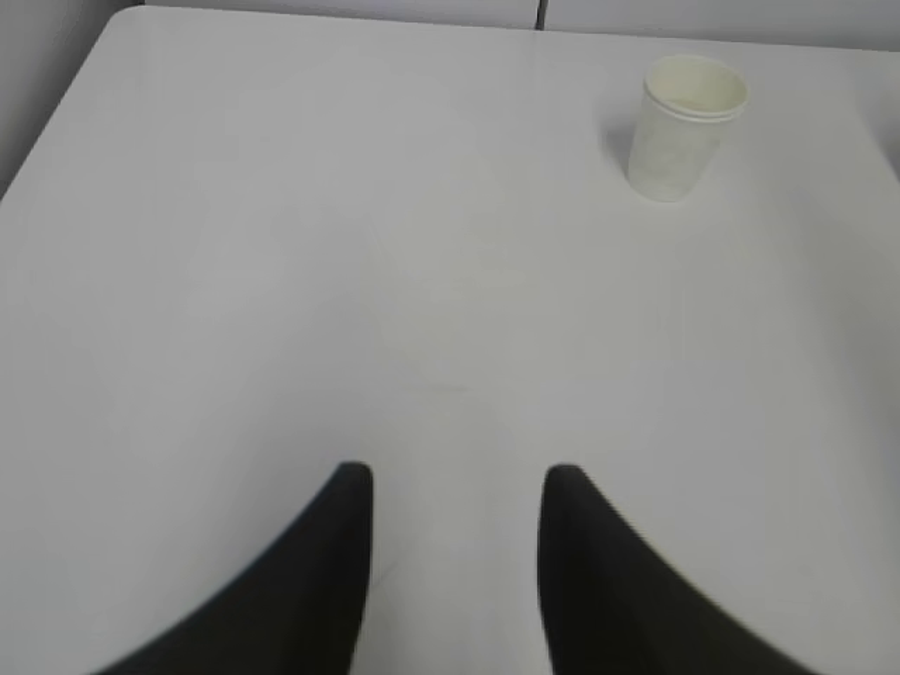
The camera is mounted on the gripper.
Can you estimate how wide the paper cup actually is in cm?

6.1

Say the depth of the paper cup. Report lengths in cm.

51.5

